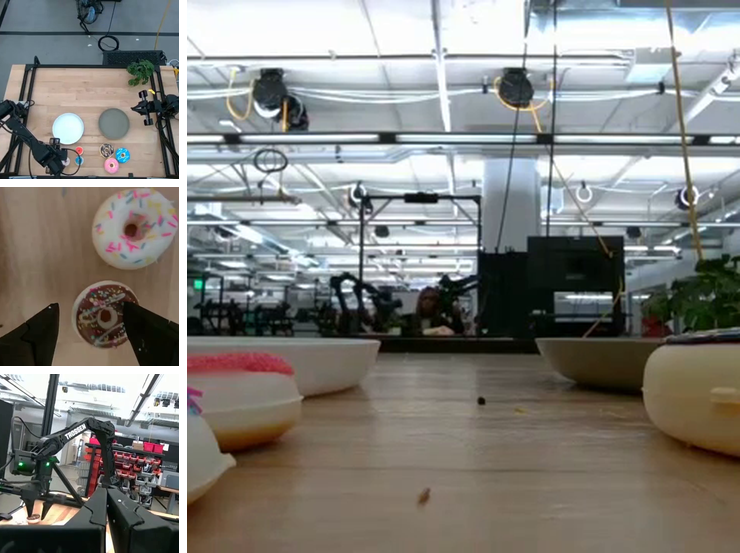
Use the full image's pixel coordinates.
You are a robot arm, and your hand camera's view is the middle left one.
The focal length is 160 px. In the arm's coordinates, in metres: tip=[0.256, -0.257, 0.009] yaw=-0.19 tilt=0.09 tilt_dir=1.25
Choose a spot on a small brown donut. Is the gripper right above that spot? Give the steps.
Small brown donut: at (105, 317)
Where the gripper would land: (89, 306)
Offset right in the image ≈ 0.011 m
Offset up in the image ≈ -0.007 m
Image right, in the arm's axes = (cos(yaw), sin(yaw)) = (cos(-0.19), sin(-0.19)) = (0.982, -0.189)
Image up, in the arm's axes = (-sin(yaw), cos(yaw)) = (0.189, 0.982)
Move = offset right × image right + offset up × image up = 0.011 × (0.982, -0.189) + (-0.007) × (0.189, 0.982) = (0.009, -0.009) m
New position = tip + move = (0.256, -0.257) + (0.009, -0.009) = (0.265, -0.266) m
Distance to move = √(0.009² + (-0.009)²) = 0.013 m
Lined up (within 0.02 m)? 0.013 < 0.02, so yes
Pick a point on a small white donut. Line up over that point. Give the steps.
Small white donut: at (133, 229)
Where the gripper would land: (89, 306)
Offset right in the image ≈ 0.029 m
Offset up in the image ≈ 0.050 m
Image right, in the arm's axes = (cos(yaw), sin(yaw)) = (cos(-0.19), sin(-0.19)) = (0.982, -0.189)
Image up, in the arm's axes = (-sin(yaw), cos(yaw)) = (0.189, 0.982)
Move = offset right × image right + offset up × image up = 0.029 × (0.982, -0.189) + 0.050 × (0.189, 0.982) = (0.038, 0.044) m
New position = tip + move = (0.256, -0.257) + (0.038, 0.044) = (0.294, -0.213) m
Distance to move = √(0.038² + 0.044²) = 0.058 m
Lined up to begin with (within 0.02 m)? 0.058 ≥ 0.02, so no
